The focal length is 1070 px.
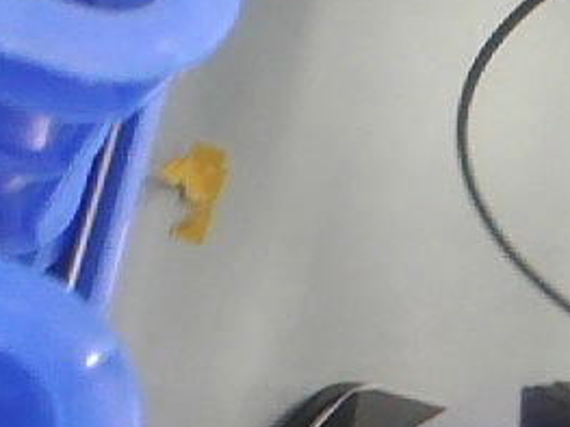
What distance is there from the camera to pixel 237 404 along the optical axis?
41.83 inches

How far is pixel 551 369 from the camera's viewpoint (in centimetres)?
118.3

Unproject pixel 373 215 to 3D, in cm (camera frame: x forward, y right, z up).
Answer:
(118.6, 9.8, -0.2)

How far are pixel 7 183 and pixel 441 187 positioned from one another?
38.63 inches

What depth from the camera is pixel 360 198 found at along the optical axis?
1.190m

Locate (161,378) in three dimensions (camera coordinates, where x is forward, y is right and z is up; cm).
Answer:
(104.9, -12.2, -16.3)

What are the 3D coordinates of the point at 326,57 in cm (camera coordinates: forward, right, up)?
(124.6, 4.8, 18.1)

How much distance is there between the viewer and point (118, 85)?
0.699 feet

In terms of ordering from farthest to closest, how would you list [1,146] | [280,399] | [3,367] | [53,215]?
1. [280,399]
2. [53,215]
3. [1,146]
4. [3,367]

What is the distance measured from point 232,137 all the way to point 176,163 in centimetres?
7.7

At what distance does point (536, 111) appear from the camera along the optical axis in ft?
4.314

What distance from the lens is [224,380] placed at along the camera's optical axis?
1068 millimetres

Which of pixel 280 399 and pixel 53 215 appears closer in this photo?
pixel 53 215

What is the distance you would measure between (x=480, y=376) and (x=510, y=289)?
4.28 inches

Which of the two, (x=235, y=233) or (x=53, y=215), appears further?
(x=235, y=233)

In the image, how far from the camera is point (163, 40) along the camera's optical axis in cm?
20.8

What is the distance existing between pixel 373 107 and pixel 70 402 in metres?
1.079

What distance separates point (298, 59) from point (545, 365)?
0.439 m

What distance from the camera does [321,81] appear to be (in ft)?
4.044

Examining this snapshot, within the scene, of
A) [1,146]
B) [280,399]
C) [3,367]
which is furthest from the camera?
[280,399]

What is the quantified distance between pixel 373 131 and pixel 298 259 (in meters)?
0.188

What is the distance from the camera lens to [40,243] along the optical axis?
318 millimetres
